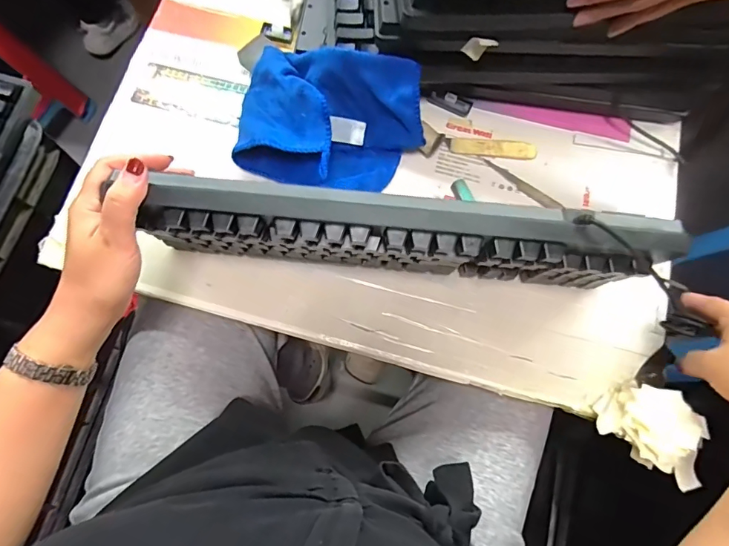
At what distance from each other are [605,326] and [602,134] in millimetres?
222

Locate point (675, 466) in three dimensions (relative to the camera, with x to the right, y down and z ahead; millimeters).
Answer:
(260, 162, 370)

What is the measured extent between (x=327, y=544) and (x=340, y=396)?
0.905 m

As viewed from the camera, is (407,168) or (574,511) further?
(574,511)

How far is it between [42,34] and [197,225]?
1280 mm

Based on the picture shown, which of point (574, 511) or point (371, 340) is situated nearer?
point (371, 340)

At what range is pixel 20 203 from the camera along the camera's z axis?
46.1 cm

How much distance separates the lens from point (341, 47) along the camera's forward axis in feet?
1.415

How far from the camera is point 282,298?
0.453 meters

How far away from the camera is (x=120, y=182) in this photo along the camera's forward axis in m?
0.316

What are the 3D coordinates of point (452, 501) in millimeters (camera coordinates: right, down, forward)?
(72, 187, 363)

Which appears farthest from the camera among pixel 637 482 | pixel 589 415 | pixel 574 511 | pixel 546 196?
pixel 574 511

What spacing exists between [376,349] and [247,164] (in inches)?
9.41

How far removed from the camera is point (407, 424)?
507 millimetres

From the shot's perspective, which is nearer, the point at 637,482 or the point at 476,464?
the point at 476,464

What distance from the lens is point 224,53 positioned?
516mm

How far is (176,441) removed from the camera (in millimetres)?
451

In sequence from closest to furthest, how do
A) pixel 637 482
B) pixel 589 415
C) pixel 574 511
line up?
pixel 589 415
pixel 637 482
pixel 574 511

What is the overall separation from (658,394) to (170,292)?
46.8 centimetres

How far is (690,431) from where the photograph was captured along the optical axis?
1.215 feet

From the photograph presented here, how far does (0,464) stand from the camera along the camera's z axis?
0.306 metres

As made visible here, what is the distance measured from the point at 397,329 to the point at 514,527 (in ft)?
0.782

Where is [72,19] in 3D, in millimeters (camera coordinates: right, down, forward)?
(-823, -715, 1248)
